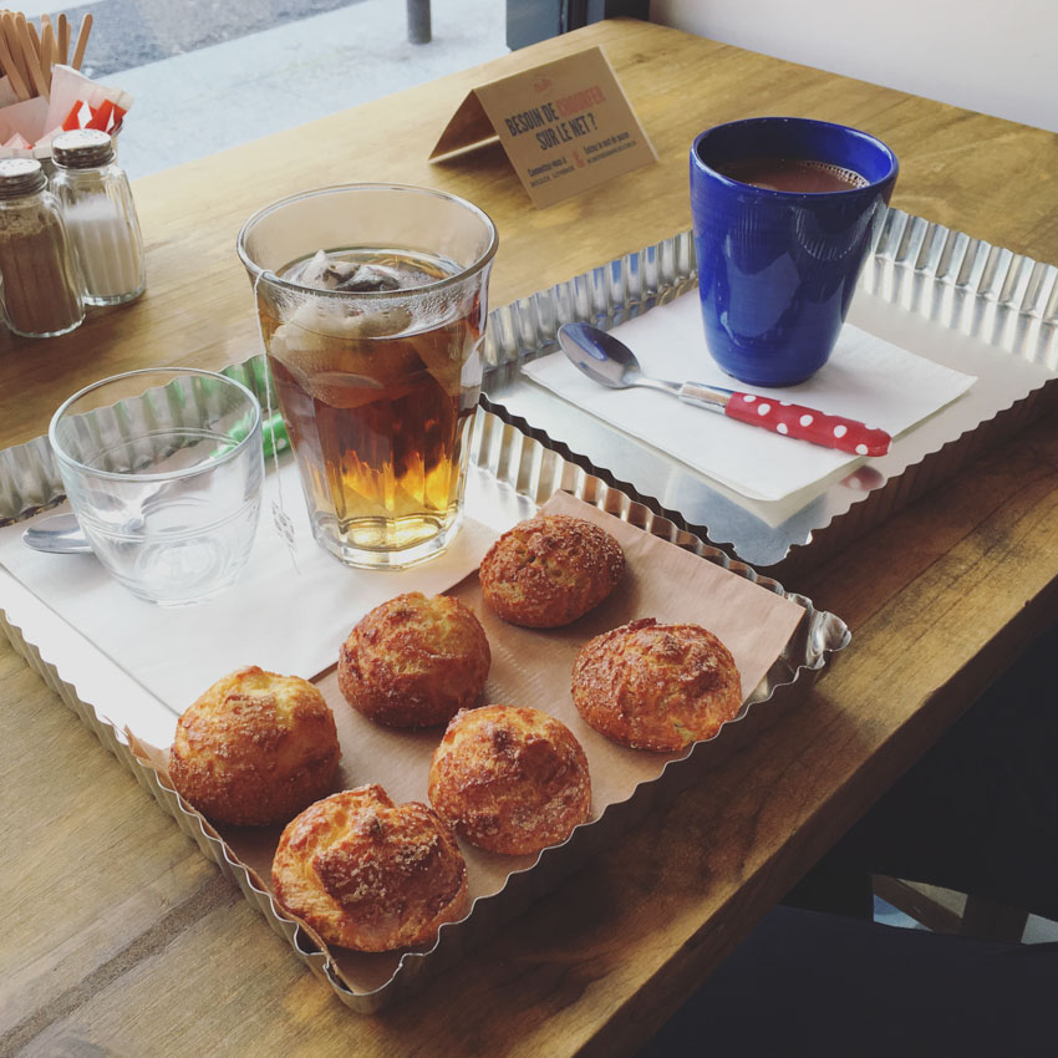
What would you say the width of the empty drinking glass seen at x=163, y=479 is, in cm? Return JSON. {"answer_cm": 6.6}
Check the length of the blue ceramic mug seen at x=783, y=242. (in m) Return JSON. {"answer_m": 0.104}
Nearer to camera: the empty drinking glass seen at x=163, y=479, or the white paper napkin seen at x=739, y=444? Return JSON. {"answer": "empty drinking glass"}
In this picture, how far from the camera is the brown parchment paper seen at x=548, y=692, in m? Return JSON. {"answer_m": 0.554}
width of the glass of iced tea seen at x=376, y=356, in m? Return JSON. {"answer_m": 0.071}
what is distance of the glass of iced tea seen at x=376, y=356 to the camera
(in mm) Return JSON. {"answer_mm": 567}
